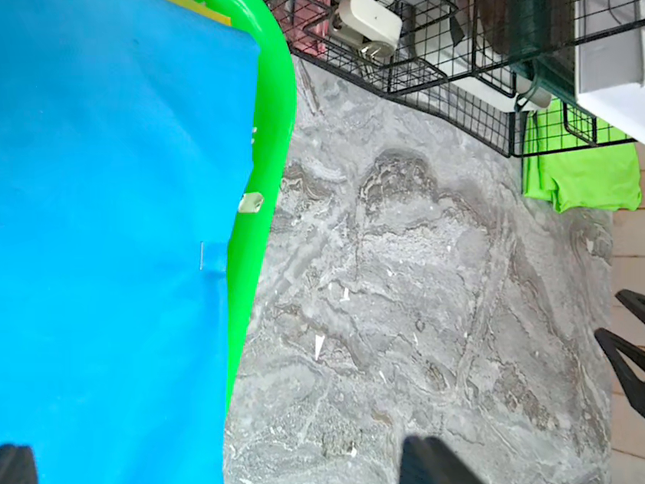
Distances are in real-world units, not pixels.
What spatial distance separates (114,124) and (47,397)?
3.78 inches

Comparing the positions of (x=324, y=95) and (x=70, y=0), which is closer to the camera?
(x=70, y=0)

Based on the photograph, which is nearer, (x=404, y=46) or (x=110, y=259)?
(x=110, y=259)

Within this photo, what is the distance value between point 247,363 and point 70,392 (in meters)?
0.218

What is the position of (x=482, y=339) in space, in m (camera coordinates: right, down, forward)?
(0.157, 0.089, 0.601)

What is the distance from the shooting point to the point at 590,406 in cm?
76.5

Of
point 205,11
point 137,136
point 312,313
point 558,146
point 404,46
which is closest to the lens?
point 137,136

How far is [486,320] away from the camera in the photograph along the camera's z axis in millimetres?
608

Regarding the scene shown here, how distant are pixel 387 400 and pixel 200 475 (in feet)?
0.980

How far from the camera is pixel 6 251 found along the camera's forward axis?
0.160 meters

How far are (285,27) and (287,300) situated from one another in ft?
0.666

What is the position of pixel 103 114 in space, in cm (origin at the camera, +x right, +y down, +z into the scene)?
(-8.4, -4.5, 18.2)

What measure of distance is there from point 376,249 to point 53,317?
13.66 inches

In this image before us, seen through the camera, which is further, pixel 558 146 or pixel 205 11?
pixel 558 146

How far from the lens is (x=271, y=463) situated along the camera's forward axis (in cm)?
41.1

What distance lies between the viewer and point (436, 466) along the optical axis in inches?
3.66

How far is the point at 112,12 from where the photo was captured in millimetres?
183

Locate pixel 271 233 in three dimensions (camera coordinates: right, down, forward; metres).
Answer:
(-0.043, -0.007, 0.409)

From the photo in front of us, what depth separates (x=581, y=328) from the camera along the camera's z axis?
75.6 centimetres

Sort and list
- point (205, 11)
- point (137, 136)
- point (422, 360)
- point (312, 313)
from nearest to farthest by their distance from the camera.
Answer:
point (137, 136) < point (205, 11) < point (312, 313) < point (422, 360)

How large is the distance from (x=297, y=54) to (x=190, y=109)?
22.7 centimetres

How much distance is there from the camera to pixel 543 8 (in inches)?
17.52

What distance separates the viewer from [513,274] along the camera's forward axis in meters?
0.646
